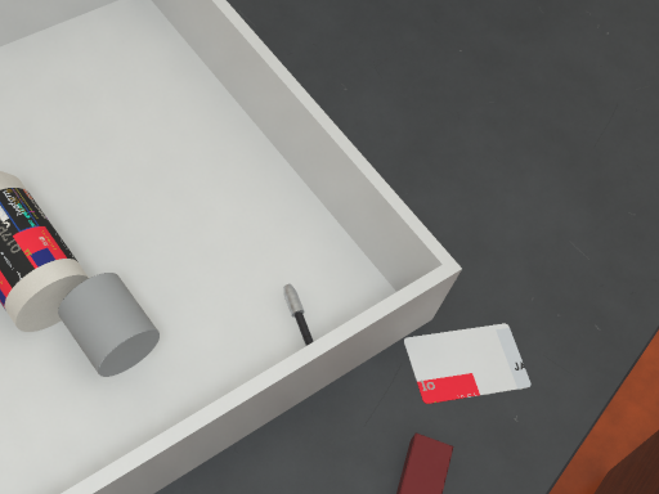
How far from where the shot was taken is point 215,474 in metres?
0.698

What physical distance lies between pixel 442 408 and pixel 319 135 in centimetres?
22.1

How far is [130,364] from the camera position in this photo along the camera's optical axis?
28.27 inches

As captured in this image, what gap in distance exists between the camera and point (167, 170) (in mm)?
820

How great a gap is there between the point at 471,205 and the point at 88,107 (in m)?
0.322

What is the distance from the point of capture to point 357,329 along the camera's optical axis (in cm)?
69.3

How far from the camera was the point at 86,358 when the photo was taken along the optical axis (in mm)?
721

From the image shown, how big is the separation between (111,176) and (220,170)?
0.087 metres

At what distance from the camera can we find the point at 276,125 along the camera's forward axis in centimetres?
83.5

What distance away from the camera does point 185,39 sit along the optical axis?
0.894 metres

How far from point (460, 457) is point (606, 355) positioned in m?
0.153

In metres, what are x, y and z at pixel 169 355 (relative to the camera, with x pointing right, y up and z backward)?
(-0.114, -0.077, -0.734)

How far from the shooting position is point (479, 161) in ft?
2.924

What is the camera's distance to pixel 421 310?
755 mm

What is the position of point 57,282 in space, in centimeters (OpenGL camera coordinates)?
(-18.1, -2.3, -68.4)

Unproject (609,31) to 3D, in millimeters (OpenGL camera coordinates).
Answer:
(263, 203, -1008)
